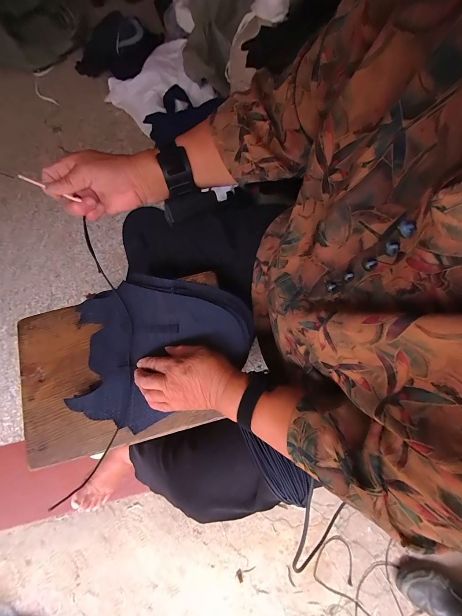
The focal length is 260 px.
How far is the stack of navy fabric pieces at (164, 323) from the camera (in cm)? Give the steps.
Endpoints: (79, 321), (253, 321)
Actual span ≈ 26.9 cm
Span in pixels = 253 − 79 = 174 px
Distance = focal length × actual span ÷ span in pixels = 260 × 26.9 ÷ 174 = 40.2 cm
